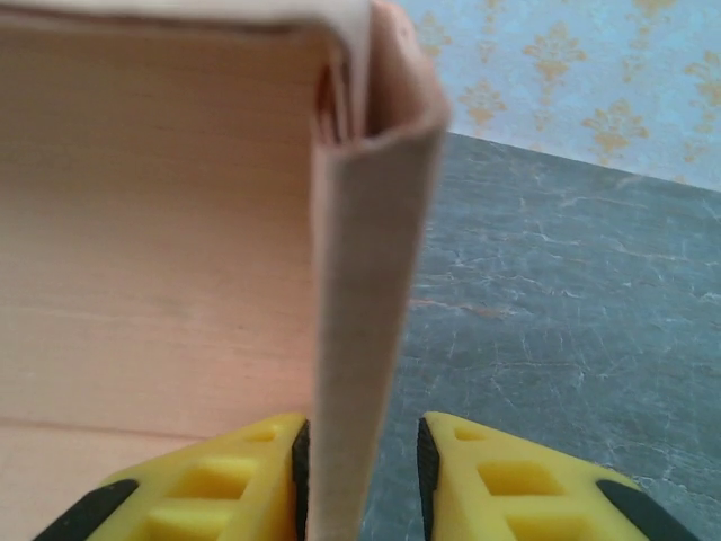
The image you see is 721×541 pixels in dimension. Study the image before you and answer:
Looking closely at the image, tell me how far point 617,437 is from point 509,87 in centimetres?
37.2

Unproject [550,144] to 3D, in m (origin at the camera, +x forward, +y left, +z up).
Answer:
(0.481, -0.203, 0.134)

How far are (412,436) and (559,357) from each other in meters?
0.109

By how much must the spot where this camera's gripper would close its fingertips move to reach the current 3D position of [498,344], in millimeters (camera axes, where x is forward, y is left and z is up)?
(199, -88, -16)

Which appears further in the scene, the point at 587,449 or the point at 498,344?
the point at 498,344

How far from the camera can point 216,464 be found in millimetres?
70

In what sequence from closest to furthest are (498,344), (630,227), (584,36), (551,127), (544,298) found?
(498,344), (544,298), (630,227), (584,36), (551,127)

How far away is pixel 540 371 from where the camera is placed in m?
0.274

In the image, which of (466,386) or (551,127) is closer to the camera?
(466,386)

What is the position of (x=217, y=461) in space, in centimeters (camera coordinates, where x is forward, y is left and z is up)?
(7.0, 2.4, -3.1)

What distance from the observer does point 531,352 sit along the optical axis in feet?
0.934

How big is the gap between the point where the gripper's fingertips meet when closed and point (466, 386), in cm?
19.1

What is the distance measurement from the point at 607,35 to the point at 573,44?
0.096ft

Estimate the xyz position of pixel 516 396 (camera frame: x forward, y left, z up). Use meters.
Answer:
(0.262, -0.091, -0.077)

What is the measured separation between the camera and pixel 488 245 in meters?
0.370

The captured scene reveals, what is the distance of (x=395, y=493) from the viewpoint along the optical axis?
22.6cm

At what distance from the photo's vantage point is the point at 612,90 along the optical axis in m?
0.416

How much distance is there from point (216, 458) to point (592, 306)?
303mm

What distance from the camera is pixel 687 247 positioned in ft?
1.140

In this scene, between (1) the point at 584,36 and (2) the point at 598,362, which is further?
(1) the point at 584,36

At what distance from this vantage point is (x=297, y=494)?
3.12 inches

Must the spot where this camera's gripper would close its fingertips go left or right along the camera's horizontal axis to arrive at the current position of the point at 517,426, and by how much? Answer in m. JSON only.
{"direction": "right", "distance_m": 0.086}

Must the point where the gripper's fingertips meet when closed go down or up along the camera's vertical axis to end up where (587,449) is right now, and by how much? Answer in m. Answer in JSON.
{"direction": "down", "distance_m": 0.063}

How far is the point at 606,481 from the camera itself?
6.3 centimetres

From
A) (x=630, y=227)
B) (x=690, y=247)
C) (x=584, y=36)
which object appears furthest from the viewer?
(x=584, y=36)

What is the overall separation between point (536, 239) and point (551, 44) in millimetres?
205

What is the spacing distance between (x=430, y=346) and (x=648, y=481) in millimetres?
136
